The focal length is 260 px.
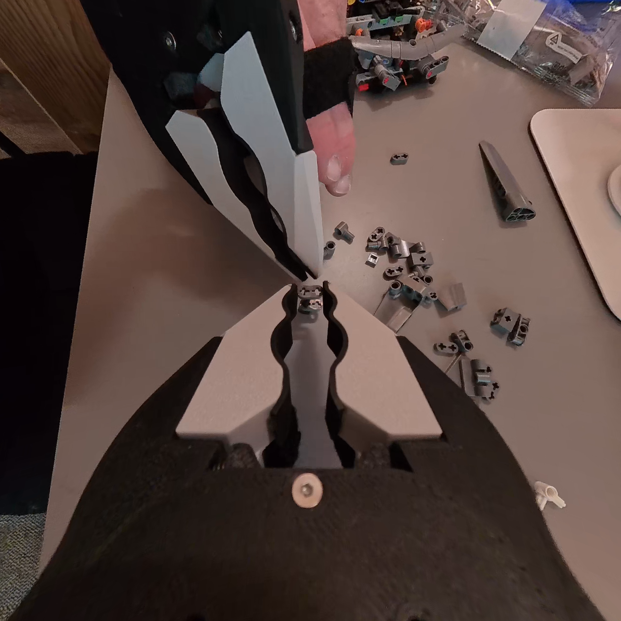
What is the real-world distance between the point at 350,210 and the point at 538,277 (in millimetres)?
159

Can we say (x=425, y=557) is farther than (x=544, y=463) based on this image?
No

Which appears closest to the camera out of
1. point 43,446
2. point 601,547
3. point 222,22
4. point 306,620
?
point 306,620

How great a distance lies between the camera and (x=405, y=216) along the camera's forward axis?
214 mm

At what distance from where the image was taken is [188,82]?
118 mm

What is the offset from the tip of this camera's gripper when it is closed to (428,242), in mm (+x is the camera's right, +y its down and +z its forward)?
(94, -40, 56)

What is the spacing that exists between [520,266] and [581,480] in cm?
14.9

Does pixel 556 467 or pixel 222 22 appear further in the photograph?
pixel 556 467

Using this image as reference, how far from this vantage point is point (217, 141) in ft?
0.40

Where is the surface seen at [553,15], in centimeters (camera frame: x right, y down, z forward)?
(24.3, -29.6, 26.1)

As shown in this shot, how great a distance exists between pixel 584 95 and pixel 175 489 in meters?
0.45

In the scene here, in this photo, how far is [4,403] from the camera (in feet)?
0.87

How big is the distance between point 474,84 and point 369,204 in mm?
195

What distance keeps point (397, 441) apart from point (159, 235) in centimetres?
20.5

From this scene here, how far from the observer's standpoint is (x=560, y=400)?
180mm

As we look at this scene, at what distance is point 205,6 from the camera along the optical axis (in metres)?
0.09

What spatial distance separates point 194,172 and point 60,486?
18.7 centimetres

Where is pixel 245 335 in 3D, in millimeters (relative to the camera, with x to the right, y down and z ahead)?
(-23, 9, 94)

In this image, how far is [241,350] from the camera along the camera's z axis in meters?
0.09

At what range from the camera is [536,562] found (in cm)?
4.4

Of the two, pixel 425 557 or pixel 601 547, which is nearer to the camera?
pixel 425 557

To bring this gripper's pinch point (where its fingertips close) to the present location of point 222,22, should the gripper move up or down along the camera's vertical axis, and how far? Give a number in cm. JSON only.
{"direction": "up", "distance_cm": 8.8}

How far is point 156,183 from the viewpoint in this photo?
20.5cm

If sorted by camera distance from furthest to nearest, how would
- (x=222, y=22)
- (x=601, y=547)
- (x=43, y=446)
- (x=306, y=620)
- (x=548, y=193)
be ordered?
(x=43, y=446) → (x=548, y=193) → (x=601, y=547) → (x=222, y=22) → (x=306, y=620)

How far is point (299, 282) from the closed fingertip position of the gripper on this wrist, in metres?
0.04

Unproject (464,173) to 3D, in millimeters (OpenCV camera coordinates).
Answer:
(137, -122, 232)

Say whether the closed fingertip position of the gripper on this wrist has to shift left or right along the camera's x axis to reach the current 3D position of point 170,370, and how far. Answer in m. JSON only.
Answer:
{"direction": "left", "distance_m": 0.090}
